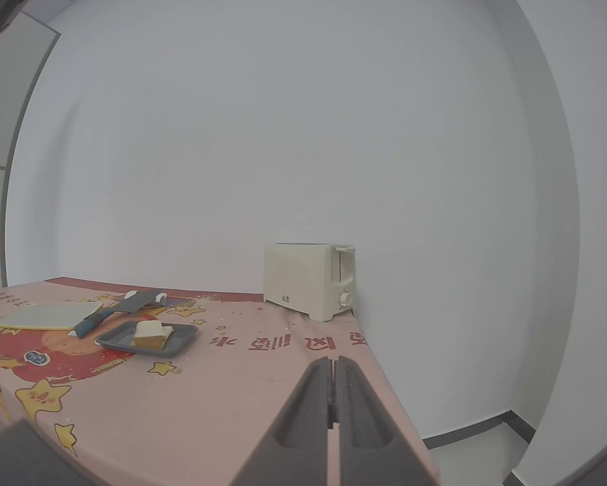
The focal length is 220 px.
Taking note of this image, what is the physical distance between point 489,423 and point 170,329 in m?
1.278

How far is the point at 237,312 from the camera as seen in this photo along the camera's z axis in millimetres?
548

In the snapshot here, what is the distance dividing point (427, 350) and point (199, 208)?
0.906m

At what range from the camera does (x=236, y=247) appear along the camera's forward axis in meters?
0.708

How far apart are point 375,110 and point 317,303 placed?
25.68 inches

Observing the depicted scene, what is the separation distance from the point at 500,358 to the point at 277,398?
35.28 inches

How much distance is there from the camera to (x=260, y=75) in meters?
0.709

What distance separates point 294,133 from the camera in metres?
0.699

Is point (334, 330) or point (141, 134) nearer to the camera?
point (334, 330)

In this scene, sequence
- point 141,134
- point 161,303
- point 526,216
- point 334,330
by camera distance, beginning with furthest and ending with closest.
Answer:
point 141,134 → point 526,216 → point 161,303 → point 334,330

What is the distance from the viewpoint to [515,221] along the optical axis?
1.971 feet

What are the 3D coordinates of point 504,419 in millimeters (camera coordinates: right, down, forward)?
(911, 844, 598)

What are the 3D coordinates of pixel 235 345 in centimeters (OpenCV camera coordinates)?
(-12.4, 17.9, 37.3)

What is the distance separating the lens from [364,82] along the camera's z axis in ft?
2.208

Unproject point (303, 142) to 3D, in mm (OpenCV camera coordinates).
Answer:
(-7, -327, 697)

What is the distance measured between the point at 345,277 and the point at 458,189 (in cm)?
52.3

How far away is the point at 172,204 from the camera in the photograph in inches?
28.73

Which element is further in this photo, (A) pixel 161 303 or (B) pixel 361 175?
(B) pixel 361 175

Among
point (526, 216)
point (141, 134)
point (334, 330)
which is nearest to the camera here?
point (334, 330)

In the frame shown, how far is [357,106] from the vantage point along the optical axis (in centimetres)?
67.7

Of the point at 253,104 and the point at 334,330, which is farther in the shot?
the point at 253,104

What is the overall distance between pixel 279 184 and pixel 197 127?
1.274 feet

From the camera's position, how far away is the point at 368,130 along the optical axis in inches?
26.49
